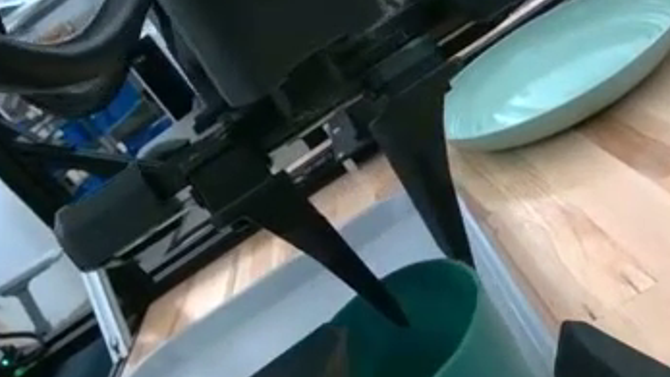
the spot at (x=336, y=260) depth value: 23.0 centimetres
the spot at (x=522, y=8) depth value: 83.1 centimetres
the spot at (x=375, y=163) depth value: 73.1 centimetres
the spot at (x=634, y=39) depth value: 56.0 centimetres
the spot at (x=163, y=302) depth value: 80.3 centimetres
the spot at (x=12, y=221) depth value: 402.0 centimetres
